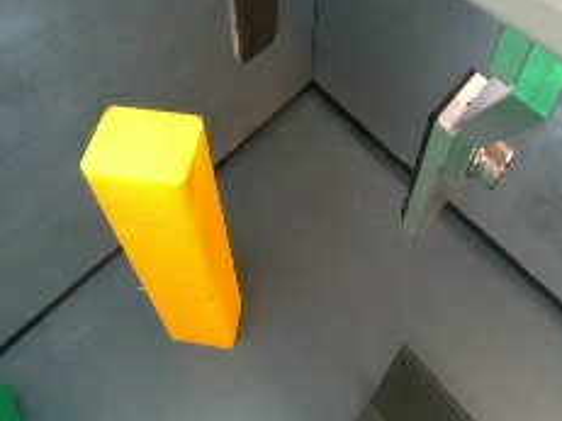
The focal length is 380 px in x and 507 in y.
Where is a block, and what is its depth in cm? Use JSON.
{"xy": [149, 173], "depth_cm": 16.7}
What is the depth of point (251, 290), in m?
0.307
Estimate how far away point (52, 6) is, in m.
0.286
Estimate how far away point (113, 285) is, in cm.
30.9
